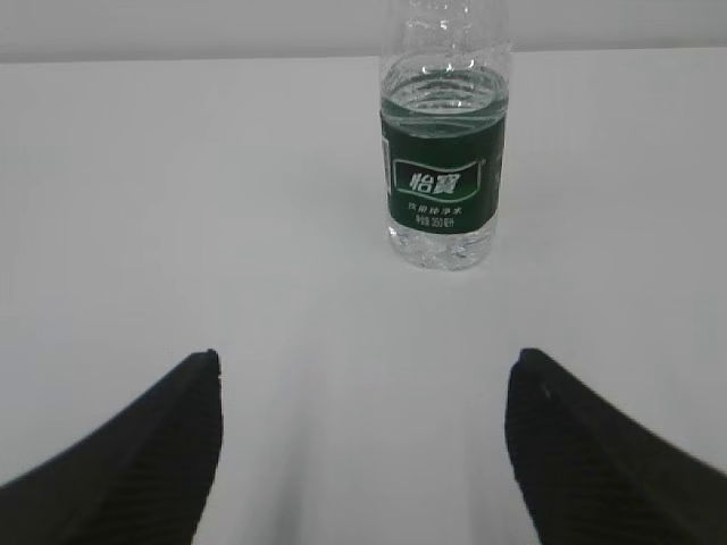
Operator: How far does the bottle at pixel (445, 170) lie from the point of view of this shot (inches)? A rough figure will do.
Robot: Looks like 10 in.
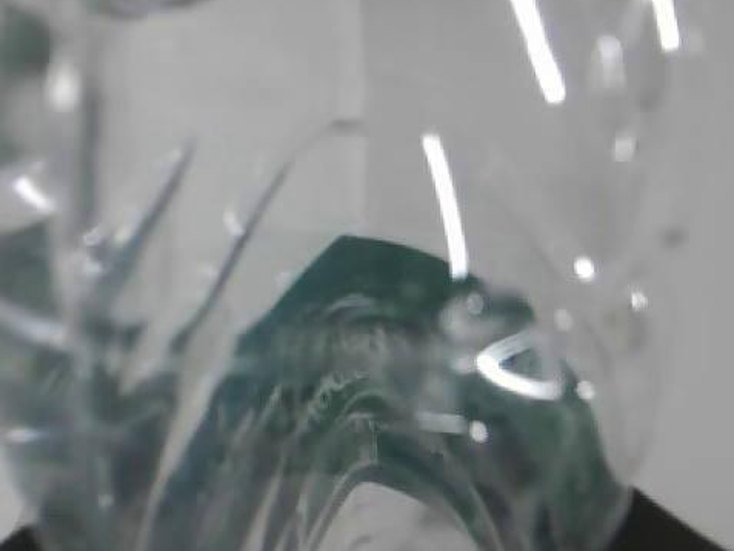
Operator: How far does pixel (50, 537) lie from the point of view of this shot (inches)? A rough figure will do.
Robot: Looks like 3 in.
